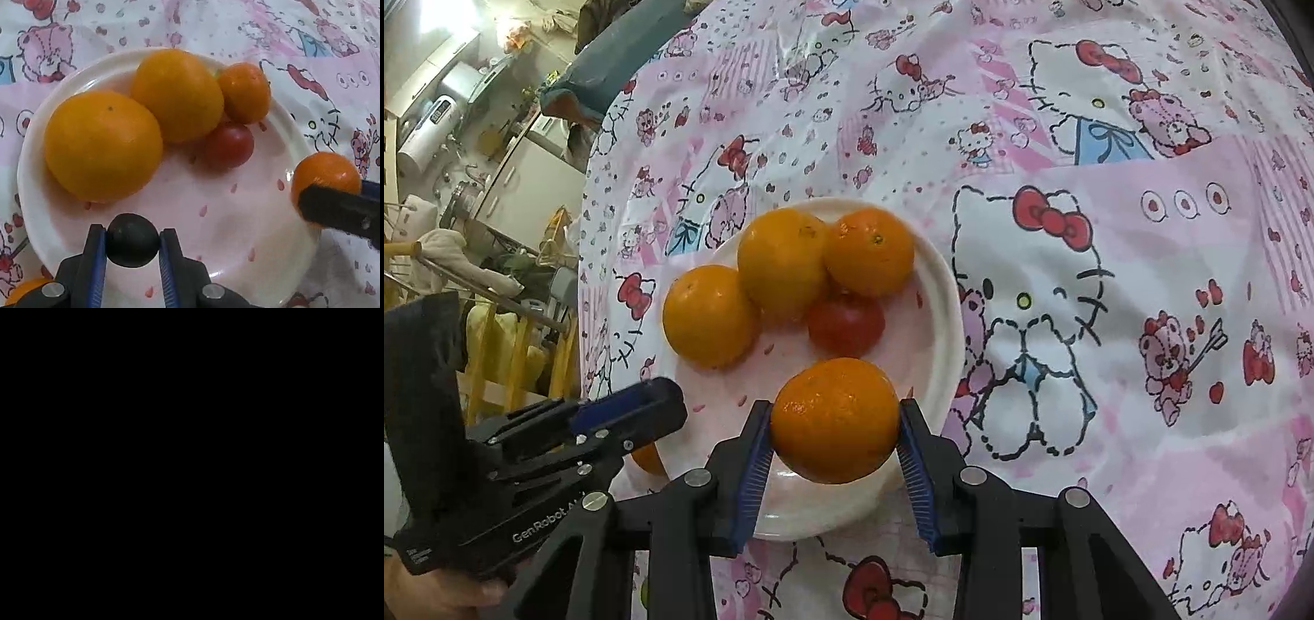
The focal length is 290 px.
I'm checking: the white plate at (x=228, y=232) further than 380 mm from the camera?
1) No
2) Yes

1) No

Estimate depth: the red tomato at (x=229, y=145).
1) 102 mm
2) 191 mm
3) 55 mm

2) 191 mm

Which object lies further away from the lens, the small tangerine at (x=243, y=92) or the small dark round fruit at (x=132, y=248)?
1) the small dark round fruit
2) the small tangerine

2) the small tangerine

